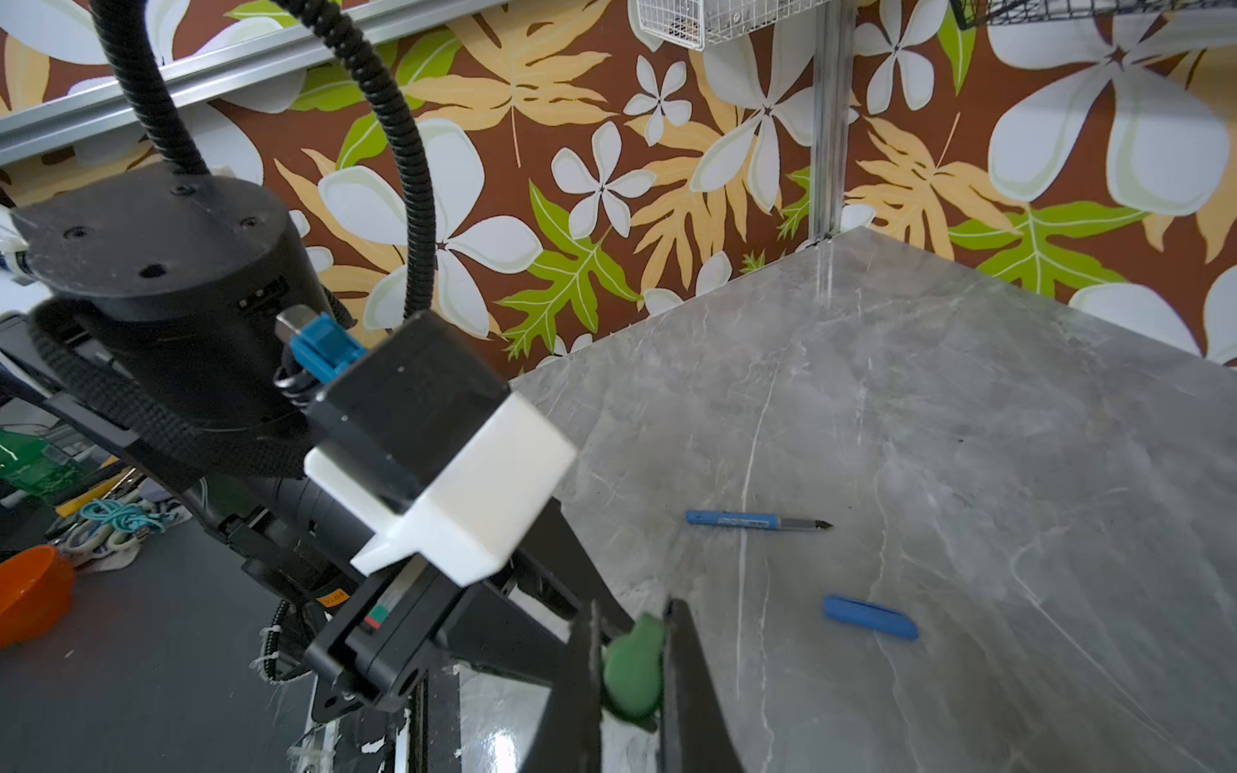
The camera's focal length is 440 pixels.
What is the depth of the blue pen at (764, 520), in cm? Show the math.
Actual span ≈ 12.2 cm
Edge pixels: (686, 517), (832, 524)
Span in pixels = √((832 − 686)² + (524 − 517)²) = 146 px
Depth = focal length × actual span / span in pixels = 440 × 12.2 / 146 = 36.8 cm
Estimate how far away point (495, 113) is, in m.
0.522
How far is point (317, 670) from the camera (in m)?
0.124
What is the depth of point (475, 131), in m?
0.524
